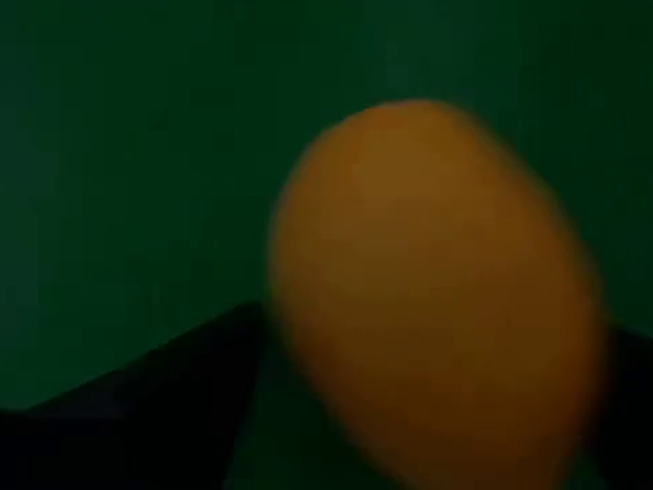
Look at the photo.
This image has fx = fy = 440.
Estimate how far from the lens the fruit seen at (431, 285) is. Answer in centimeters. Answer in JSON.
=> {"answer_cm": 7.1}
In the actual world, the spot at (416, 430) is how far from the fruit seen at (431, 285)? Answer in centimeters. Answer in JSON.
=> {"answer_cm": 2.5}
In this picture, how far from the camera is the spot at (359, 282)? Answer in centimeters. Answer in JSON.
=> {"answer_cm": 7.5}
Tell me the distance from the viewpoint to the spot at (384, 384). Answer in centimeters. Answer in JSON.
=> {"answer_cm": 7.4}
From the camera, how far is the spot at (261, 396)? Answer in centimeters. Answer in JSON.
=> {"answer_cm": 11.2}
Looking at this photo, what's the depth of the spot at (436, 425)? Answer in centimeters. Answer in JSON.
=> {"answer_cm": 7.2}
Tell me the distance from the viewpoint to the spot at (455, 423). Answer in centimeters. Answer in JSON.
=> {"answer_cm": 7.1}
